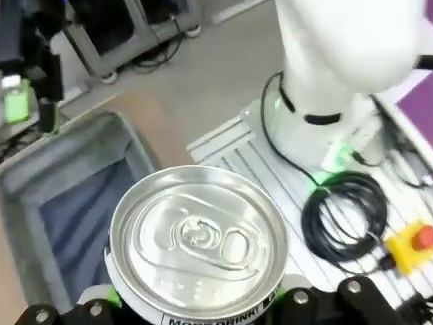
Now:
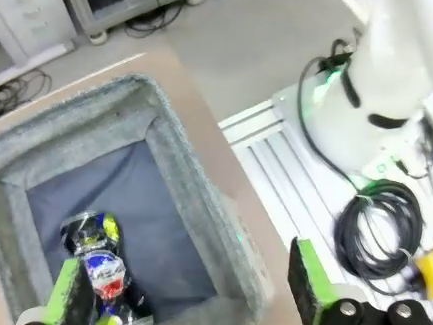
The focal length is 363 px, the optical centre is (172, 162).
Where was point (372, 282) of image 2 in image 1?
[343, 265]
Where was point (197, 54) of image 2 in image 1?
[200, 82]
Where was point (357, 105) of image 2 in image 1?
[293, 110]
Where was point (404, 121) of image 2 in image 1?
[339, 116]
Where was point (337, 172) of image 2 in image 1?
[299, 170]
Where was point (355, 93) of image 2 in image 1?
[288, 100]
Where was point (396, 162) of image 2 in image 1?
[351, 154]
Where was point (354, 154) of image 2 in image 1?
[308, 152]
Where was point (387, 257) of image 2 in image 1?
[355, 241]
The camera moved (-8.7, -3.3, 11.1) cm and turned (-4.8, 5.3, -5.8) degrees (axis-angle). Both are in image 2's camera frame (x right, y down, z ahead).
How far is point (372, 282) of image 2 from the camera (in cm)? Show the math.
Match in image 1: (343, 265)
Lens distortion: too large to triangulate
Depth by eye ≈ 47.5 cm
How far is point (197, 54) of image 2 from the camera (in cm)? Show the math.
Match in image 1: (200, 82)
Lens distortion: small
With the camera's turn undone = (200, 82) rotated by (4.8, -5.3, 5.8) degrees = (176, 51)
Parallax in x = 176 - 197 = -21 px
Pixels from centre = 176 - 172 = 4 px
Depth = (focal length * move right - pixels from centre * move ahead) / parallax = (363 * (-8.7) - 4 * 11.1) / (-21) = (-3158.1 - 44.4) / (-21) = -3202.5 / (-21) = 152.5 cm
